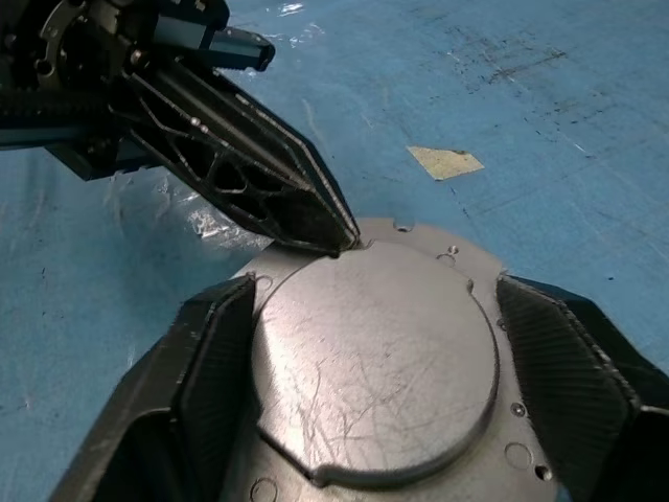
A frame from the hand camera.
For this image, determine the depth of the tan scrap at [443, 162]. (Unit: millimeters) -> 191
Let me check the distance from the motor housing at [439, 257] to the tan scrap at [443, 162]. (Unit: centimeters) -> 9
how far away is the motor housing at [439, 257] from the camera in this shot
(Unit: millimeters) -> 111
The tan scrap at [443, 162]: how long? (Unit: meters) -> 0.03
